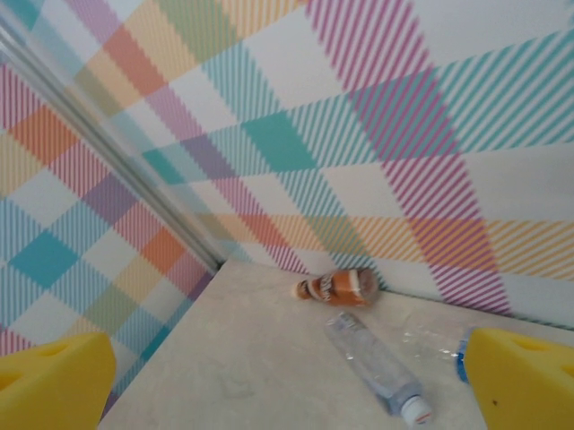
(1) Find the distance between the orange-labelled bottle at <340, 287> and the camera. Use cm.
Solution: 55.5 cm
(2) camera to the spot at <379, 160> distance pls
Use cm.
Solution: 38.5 cm
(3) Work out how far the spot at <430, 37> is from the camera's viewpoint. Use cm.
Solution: 26.5 cm
